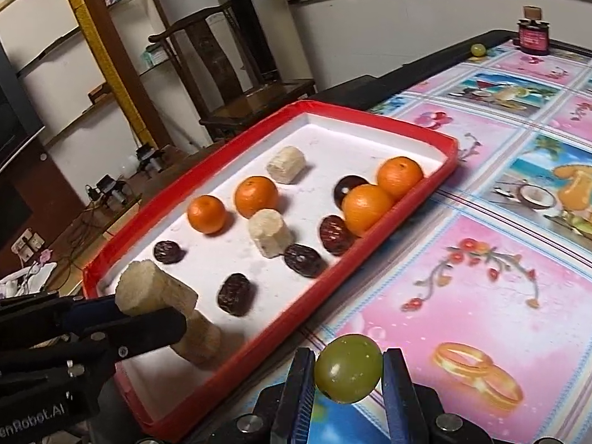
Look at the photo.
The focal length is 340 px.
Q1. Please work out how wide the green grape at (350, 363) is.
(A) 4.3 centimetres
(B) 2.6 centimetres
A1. B

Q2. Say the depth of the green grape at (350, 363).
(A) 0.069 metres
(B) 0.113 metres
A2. B

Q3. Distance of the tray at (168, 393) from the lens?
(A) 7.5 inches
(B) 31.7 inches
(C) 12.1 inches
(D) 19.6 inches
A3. A

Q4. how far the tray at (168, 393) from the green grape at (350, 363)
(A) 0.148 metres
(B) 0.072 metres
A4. A

